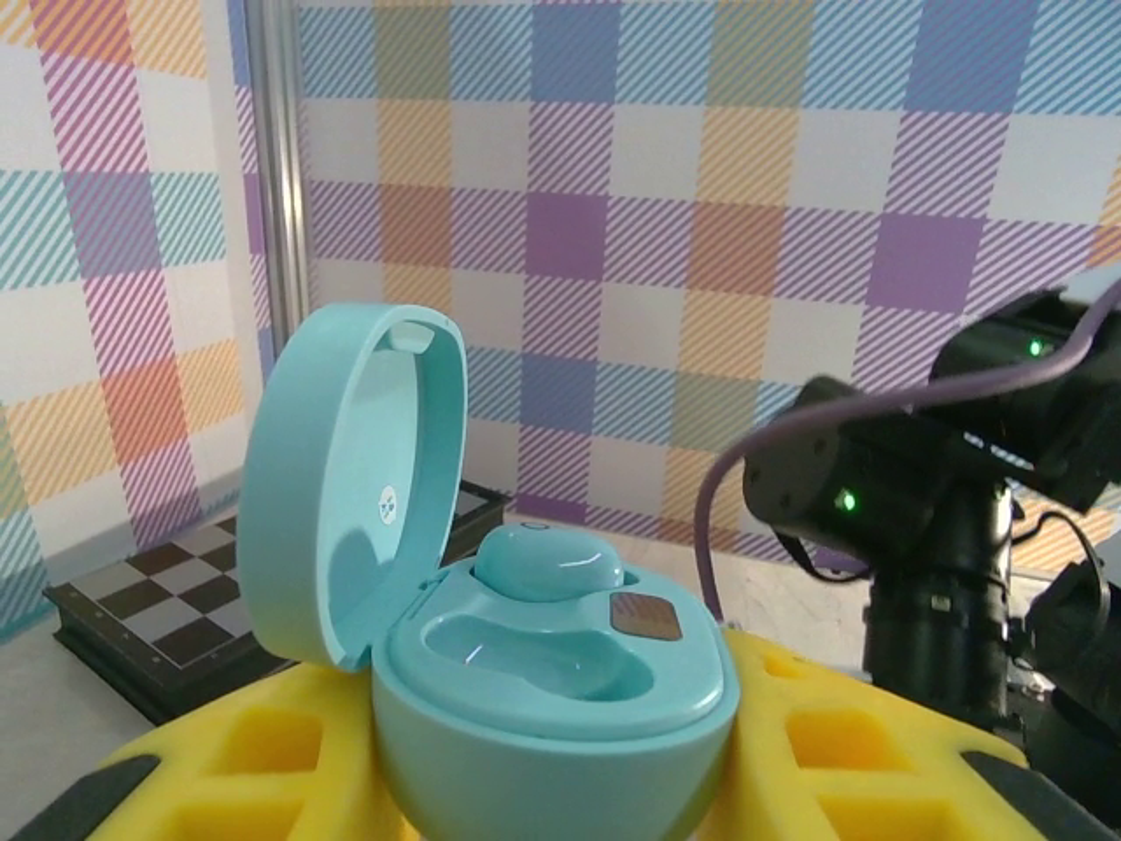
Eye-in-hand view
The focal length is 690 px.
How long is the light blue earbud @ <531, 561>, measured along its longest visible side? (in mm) 20 mm
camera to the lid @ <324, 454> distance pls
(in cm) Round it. 7 cm
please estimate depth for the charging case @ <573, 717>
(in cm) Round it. 7 cm
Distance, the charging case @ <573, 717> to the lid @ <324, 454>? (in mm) 36 mm
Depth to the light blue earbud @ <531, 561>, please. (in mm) 89 mm
